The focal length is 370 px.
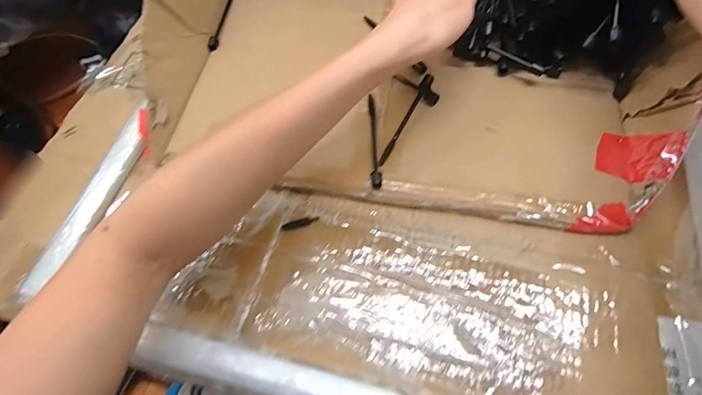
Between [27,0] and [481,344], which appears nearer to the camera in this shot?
[481,344]

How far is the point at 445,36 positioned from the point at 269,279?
0.23 metres

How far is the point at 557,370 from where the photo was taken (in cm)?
25.3

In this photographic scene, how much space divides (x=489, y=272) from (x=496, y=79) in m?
0.19

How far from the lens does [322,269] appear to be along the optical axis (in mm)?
306

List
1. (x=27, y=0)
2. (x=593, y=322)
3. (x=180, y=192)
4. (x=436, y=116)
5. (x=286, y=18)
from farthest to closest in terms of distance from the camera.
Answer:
(x=27, y=0) → (x=286, y=18) → (x=436, y=116) → (x=593, y=322) → (x=180, y=192)

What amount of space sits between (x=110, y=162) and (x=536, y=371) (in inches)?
16.19

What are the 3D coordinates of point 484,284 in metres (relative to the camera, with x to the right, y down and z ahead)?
(0.102, 0.066, 0.285)

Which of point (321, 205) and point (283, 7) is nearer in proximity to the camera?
point (321, 205)

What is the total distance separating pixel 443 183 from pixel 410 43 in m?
0.12

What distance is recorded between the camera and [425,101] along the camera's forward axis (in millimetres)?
353

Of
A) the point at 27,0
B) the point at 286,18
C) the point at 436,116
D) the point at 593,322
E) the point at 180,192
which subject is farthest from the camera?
the point at 27,0

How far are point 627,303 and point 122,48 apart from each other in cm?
59.3

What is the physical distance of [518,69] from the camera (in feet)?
1.19

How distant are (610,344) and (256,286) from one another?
0.26 metres

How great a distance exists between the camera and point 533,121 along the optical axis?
13.09 inches

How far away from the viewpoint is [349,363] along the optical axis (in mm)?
266

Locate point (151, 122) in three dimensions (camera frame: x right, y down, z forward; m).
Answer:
(-0.196, -0.074, 0.366)

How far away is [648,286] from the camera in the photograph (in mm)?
274

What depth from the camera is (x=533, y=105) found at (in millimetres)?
340

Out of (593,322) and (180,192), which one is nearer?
(180,192)

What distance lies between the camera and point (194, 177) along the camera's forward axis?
238mm

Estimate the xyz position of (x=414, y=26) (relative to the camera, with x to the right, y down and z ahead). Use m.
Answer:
(0.045, -0.121, 0.264)
